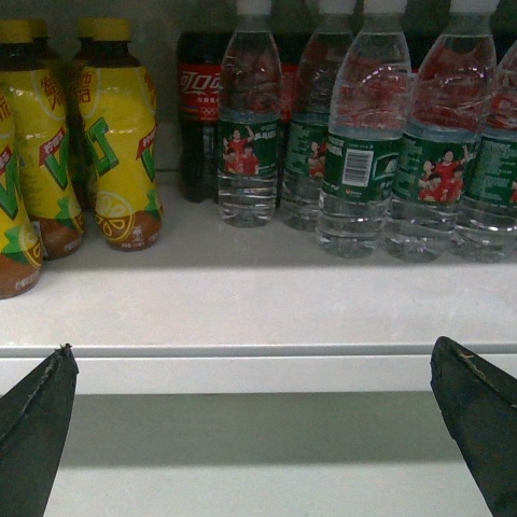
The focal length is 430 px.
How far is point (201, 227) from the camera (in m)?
0.483
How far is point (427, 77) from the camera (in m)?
0.344
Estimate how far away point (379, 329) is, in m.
0.330
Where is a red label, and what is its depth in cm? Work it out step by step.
Location: (198, 80)
Endpoints: (197, 119), (199, 65)
Span in the image = √((199 - 197)² + (119 - 65)²) = 54 px
Real span ≈ 5.5 cm
Distance = focal length × real span / span in the image = 430 × 5.5 / 54 = 43.8 cm
